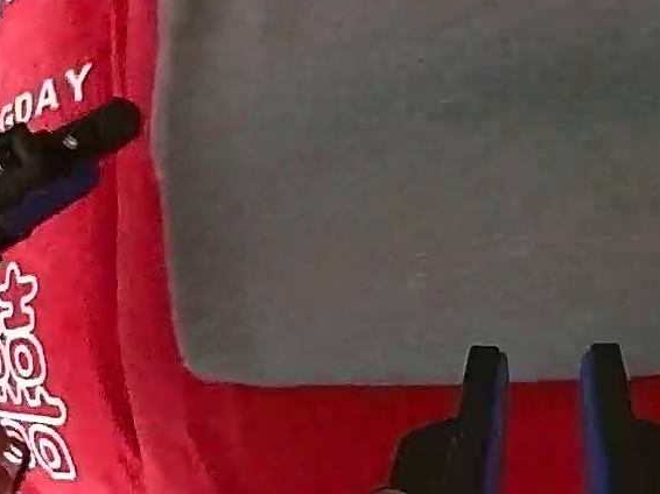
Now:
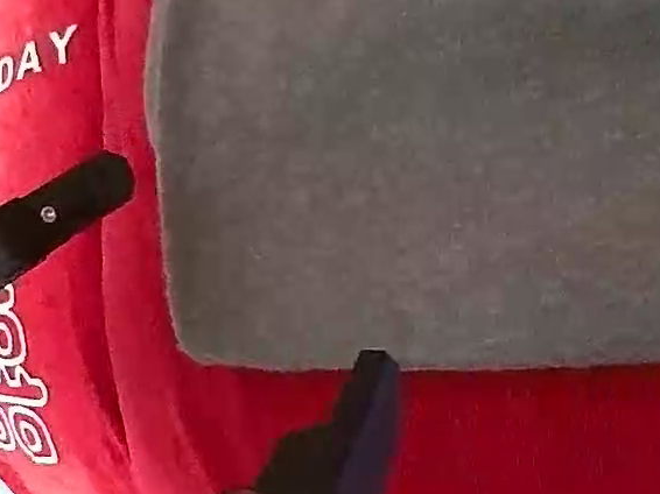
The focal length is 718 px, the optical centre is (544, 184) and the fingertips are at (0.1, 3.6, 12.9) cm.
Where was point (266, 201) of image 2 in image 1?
[258, 235]
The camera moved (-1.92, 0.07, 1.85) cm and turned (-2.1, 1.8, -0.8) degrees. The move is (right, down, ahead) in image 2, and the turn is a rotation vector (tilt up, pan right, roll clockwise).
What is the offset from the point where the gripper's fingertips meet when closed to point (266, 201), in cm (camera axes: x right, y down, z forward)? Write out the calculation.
Match in image 1: (258, 235)
Lens distortion: too large to triangulate
Estimated depth ≈ 22.2 cm
Right of the camera ≈ -9.1 cm
Down from the camera ≈ 0.6 cm
Offset = (right, down, depth) - fingertips = (-9.1, 0.6, 22.2) - (0.1, 3.6, 12.9) = (-9.2, -3.0, 9.3) cm
If I closed now, would that point be between the fingertips? no
